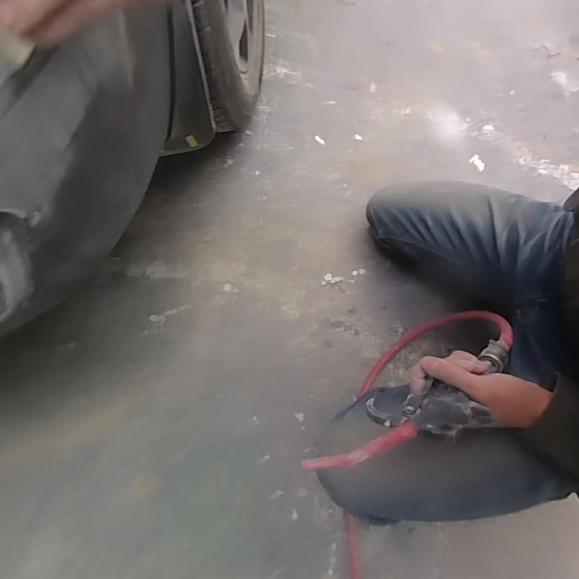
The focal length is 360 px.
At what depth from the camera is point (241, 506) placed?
69.0cm

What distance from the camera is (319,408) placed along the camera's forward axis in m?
0.719

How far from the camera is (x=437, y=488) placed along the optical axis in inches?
15.43

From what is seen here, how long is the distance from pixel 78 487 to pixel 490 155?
1.146 m

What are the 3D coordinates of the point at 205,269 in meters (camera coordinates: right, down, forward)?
(-0.191, -0.045, 0.814)

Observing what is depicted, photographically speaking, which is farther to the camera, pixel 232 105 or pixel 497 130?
pixel 497 130

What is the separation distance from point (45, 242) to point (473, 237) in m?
0.576

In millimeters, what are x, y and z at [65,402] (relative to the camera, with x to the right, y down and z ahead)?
(-448, 226, 717)

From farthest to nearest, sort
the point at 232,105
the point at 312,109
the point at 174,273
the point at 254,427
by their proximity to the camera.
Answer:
the point at 312,109 → the point at 174,273 → the point at 254,427 → the point at 232,105

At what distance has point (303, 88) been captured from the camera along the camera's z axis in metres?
0.936

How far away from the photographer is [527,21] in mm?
978

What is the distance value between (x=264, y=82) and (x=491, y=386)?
0.908m

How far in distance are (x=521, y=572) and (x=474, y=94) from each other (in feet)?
3.469

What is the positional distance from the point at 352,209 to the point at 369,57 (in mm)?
447

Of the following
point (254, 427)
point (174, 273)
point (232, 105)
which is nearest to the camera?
point (232, 105)

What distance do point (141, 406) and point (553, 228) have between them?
30.33 inches

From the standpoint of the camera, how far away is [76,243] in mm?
344

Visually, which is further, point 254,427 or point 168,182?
point 168,182

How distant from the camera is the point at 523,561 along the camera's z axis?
26.03 inches

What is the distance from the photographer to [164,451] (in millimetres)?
701

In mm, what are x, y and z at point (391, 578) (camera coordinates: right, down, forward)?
(185, 522, 648)

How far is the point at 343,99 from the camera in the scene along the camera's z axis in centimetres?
92.6

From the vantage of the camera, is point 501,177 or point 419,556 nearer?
point 419,556
